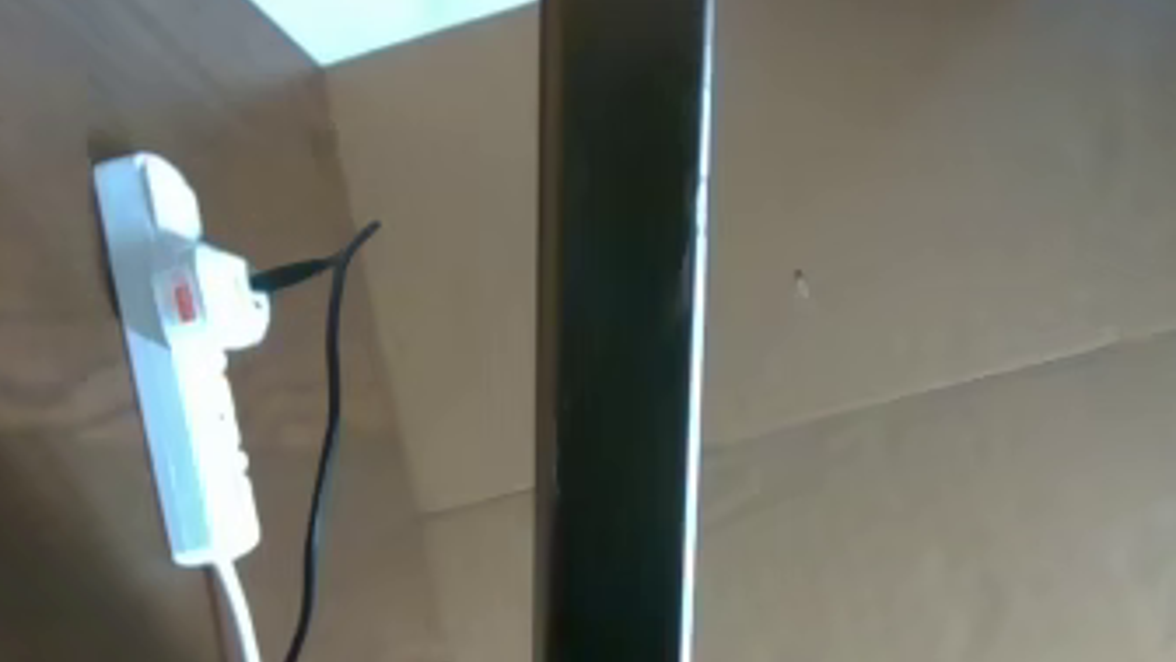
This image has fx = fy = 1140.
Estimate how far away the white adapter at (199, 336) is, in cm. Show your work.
Real size ≈ 20.4 cm
Endpoints: (161, 159), (246, 552)
Size in pixels = √((246 - 161)² + (552 - 159)²) = 402 px
Distance from the camera = focal length × real size / size in pixels = 1140 × 20.4 / 402 = 57.9 cm
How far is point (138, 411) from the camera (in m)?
0.552
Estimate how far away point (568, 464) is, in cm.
7.1
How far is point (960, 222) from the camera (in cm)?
91.3
